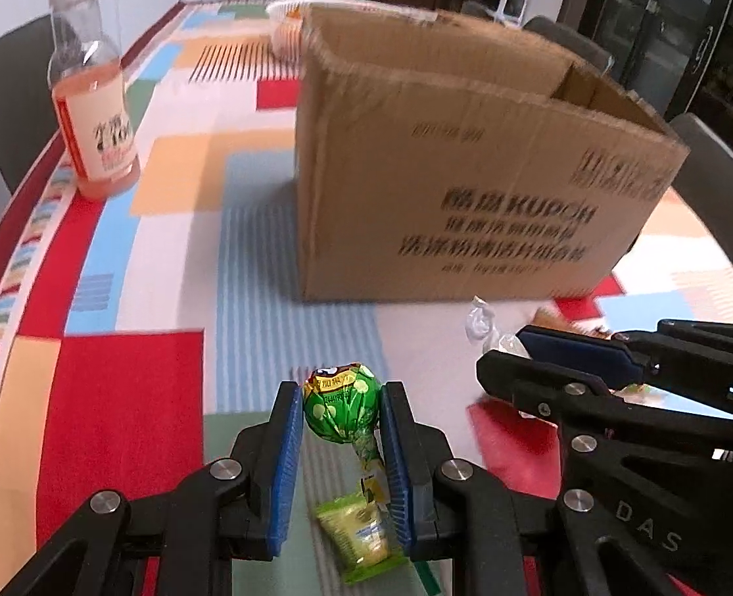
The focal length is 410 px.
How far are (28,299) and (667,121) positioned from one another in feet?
6.196

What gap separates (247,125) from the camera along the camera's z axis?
0.385 metres

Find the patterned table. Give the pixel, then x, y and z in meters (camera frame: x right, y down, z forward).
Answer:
(114, 372), at (-0.147, 0.044, 0.202)

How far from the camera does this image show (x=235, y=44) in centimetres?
57.1

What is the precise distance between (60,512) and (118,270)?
0.556 ft

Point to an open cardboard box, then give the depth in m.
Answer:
(476, 173), 0.185 m

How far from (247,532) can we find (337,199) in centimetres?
15.5

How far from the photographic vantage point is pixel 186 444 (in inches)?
7.37

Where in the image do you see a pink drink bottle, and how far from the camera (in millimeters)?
(94, 108), 231 millimeters

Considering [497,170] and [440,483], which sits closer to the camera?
[440,483]

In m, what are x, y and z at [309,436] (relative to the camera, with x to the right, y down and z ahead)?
(-0.029, 0.073, 0.203)

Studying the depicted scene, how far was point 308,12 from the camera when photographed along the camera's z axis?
0.696 ft

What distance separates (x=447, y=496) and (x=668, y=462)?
0.198 ft

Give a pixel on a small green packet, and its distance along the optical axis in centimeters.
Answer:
(361, 535), 16.3 centimeters

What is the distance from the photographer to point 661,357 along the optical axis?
0.130 m

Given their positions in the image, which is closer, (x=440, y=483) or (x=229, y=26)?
(x=440, y=483)

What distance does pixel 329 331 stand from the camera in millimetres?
246

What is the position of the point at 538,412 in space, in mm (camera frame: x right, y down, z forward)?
(59, 39, 125)

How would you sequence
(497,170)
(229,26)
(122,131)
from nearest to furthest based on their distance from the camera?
(497,170) < (122,131) < (229,26)

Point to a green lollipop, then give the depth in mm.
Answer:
(340, 410), 114 mm

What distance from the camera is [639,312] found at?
306 mm

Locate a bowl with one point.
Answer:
(290, 20)

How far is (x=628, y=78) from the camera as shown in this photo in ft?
4.331
